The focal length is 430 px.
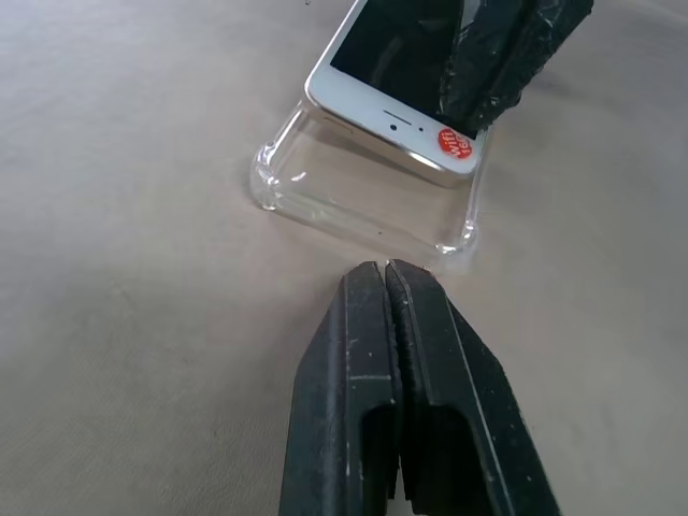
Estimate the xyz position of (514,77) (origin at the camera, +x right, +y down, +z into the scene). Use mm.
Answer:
(46, -50, 114)

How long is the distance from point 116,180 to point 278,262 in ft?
0.152

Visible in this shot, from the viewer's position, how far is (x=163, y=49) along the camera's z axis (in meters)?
0.132

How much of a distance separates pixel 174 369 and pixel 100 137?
67mm

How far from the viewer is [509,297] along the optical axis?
0.372 ft

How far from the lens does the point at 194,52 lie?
0.134 metres

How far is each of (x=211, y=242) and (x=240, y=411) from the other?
0.134ft

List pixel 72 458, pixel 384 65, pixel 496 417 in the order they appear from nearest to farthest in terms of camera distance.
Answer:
pixel 496 417, pixel 72 458, pixel 384 65

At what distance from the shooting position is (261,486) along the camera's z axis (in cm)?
7.9

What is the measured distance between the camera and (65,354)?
0.084 metres

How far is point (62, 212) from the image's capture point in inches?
3.90

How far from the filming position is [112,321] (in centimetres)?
8.8

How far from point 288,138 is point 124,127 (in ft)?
0.146

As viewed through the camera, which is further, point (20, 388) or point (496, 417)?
point (20, 388)

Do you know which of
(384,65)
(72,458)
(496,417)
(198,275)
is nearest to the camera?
(496,417)

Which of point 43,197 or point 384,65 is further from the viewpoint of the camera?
point 384,65

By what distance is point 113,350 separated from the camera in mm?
85

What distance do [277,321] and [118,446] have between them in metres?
0.039

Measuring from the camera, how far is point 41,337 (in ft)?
0.281

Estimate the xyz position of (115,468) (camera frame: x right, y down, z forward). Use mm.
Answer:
(-41, 38, 76)

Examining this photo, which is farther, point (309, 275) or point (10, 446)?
point (309, 275)

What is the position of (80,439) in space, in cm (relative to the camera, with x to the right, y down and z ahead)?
(-4.9, 3.3, 7.7)

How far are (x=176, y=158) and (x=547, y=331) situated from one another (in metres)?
0.108
